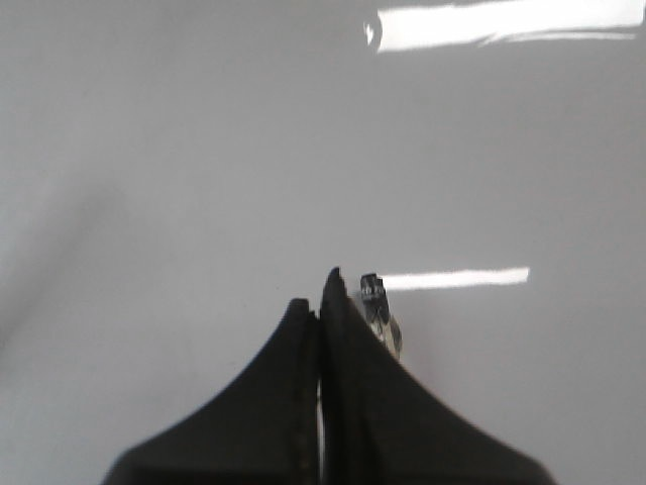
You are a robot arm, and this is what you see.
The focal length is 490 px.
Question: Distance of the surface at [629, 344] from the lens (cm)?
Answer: 43.0cm

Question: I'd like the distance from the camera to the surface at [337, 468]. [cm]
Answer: 8.2cm

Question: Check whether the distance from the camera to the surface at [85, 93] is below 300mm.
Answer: Nope

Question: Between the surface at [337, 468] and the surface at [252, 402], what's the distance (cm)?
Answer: 2.1cm

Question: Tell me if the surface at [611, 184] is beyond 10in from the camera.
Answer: Yep

